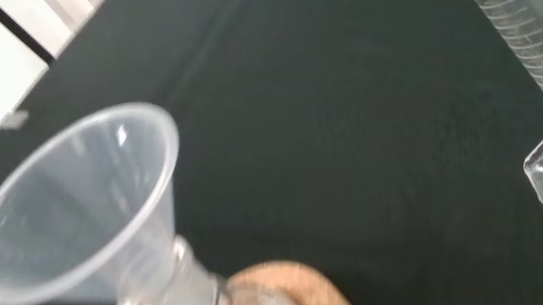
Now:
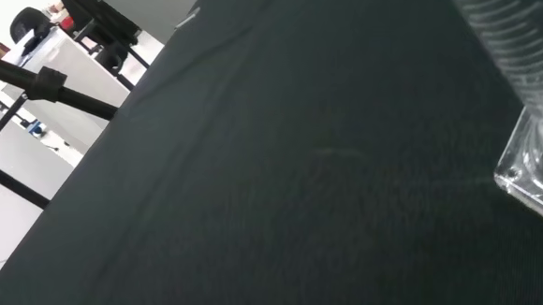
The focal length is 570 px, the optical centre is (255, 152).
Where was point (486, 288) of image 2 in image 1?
[485, 154]
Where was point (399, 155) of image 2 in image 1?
[431, 60]
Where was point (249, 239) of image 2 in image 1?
[299, 104]
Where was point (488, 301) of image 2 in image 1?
[485, 162]
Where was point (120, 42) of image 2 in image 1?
out of view
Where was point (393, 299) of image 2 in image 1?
[419, 155]
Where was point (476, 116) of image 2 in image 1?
[494, 42]
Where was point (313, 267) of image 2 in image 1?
[356, 129]
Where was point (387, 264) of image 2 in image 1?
[416, 133]
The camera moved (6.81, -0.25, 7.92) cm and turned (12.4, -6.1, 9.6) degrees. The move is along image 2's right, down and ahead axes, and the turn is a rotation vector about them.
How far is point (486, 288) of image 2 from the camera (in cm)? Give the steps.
Match in image 1: (485, 154)
Lens distortion: small
Corrected for the turn = (485, 154) rotated by (-12.4, 6.1, -9.6) degrees = (571, 235)
Parallax in x = 571 - 486 = 85 px
Pixels from centre = 571 - 255 = 316 px
Depth = (focal length * move right - pixels from centre * move ahead) / parallax = (570 * 6.81 - 316 * 7.92) / 85 = (3881.7 - 2502.72) / 85 = 1378.98 / 85 = 16.2 cm
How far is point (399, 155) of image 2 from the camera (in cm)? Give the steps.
Match in image 1: (431, 60)
Lens distortion: small
Corrected for the turn = (431, 60) rotated by (-12.4, 6.1, -9.6) degrees = (488, 149)
Parallax in x = 488 - 399 = 89 px
Pixels from centre = 488 - 255 = 233 px
Depth = (focal length * move right - pixels from centre * move ahead) / parallax = (570 * 6.81 - 233 * 7.92) / 89 = (3881.7 - 1845.36) / 89 = 2036.34 / 89 = 22.9 cm
